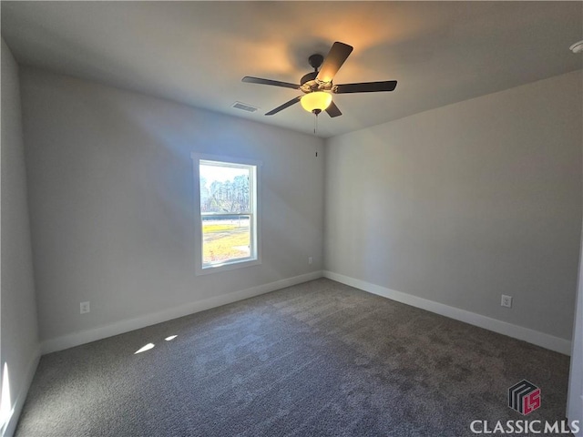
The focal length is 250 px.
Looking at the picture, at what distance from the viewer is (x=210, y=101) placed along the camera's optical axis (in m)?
2.94

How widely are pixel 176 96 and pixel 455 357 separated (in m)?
3.96

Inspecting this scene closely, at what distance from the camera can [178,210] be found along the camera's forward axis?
307 cm

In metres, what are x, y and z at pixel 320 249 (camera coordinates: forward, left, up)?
(4.75, -0.56, -0.61)

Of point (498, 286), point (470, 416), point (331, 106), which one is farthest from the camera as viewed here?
point (498, 286)

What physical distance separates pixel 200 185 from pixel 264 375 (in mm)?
2369

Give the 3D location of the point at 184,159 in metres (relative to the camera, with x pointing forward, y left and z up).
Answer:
(3.09, 1.35, 0.74)

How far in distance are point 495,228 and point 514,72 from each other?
5.16 feet

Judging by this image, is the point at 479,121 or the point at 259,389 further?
the point at 479,121

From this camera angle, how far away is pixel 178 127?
3.03 metres

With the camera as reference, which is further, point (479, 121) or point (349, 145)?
point (349, 145)

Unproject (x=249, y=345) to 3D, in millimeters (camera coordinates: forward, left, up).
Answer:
(2498, 431, -1293)

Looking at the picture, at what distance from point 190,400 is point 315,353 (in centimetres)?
112

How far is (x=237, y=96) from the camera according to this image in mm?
2793

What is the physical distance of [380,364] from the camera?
2195mm

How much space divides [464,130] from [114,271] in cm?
432

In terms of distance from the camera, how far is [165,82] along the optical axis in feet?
8.15

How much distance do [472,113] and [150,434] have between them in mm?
4159

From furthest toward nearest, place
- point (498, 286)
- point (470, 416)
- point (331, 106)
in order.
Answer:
point (498, 286) → point (331, 106) → point (470, 416)

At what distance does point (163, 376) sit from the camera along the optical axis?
6.74 feet

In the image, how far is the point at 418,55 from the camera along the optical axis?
2.03m

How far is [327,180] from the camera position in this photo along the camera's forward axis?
4.67 metres
